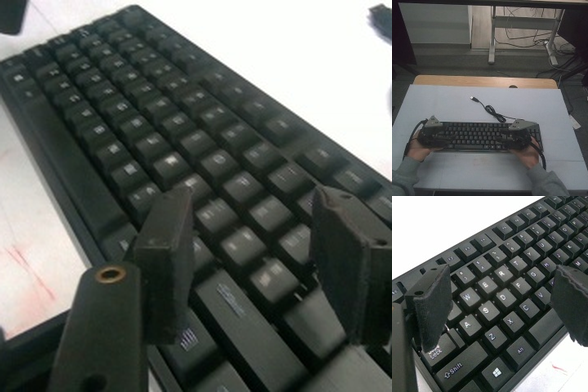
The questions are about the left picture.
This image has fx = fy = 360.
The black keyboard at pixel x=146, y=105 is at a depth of 0.21 m.
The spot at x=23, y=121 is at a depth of 0.22 m.
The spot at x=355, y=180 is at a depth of 0.15 m.
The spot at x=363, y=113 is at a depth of 0.21 m.
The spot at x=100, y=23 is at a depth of 0.28 m.
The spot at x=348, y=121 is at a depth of 0.21 m.
